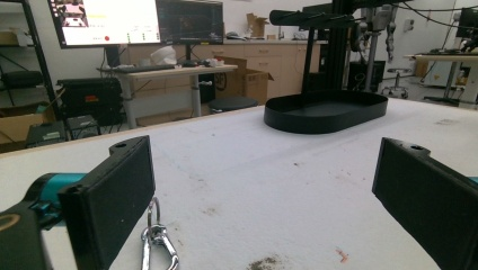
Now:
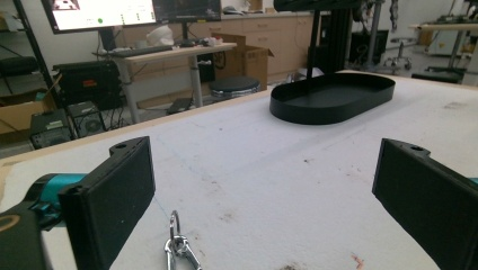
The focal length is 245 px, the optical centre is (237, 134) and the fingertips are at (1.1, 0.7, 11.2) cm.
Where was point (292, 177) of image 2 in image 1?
[281, 177]
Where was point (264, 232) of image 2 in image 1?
[247, 226]
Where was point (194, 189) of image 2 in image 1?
[180, 185]
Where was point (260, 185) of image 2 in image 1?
[248, 183]
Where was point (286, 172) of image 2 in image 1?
[275, 173]
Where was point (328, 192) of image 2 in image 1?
[316, 192]
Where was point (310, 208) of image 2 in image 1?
[297, 206]
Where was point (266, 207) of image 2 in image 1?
[252, 203]
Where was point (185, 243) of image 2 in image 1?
[163, 232]
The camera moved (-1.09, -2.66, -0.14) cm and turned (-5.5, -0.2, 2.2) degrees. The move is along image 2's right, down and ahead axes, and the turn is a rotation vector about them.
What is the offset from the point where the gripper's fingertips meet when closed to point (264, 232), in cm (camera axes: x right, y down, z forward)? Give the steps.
Match in image 1: (247, 226)
Lens distortion: small
Corrected for the turn = (247, 226) rotated by (5.5, 0.2, -2.2) degrees = (251, 200)
Parallax in y = 200 - 232 = -32 px
Pixels from centre = 200 - 134 = 66 px
Depth = (focal length * move down - pixels from centre * move ahead) / parallax = (245 * (-2.66) - 66 * (-0.14)) / (-32) = (-651.7 - (-9.24)) / (-32) = -642.46 / (-32) = 20.1 cm
Right of the camera = (x - centre x) * depth / focal length = (264 - 237) * 20.1 / 245 = 2.2 cm
Down from the camera = (y - centre y) * depth / focal length = (232 - 134) * 20.1 / 245 = 8.0 cm
Offset = (right, down, depth) - fingertips = (2.2, 8.0, 20.1) - (1.1, 0.7, 11.2) = (1.1, 7.3, 8.9) cm
Would closing now pinch that exact spot? no
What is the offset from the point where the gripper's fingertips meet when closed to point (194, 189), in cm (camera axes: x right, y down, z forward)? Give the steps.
Match in image 1: (180, 185)
Lens distortion: small
Corrected for the turn = (180, 185) rotated by (5.5, 0.2, -2.2) degrees = (183, 163)
Parallax in y = 163 - 189 = -26 px
Pixels from centre = 163 - 134 = 29 px
Depth = (focal length * move down - pixels from centre * move ahead) / parallax = (245 * (-2.66) - 29 * (-0.14)) / (-26) = (-651.7 - (-4.06)) / (-26) = -647.64 / (-26) = 24.9 cm
Right of the camera = (x - centre x) * depth / focal length = (194 - 237) * 24.9 / 245 = -4.4 cm
Down from the camera = (y - centre y) * depth / focal length = (189 - 134) * 24.9 / 245 = 5.6 cm
Offset = (right, down, depth) - fingertips = (-4.4, 5.6, 24.9) - (1.1, 0.7, 11.2) = (-5.5, 4.9, 13.7) cm
Would closing now pinch that exact spot? no
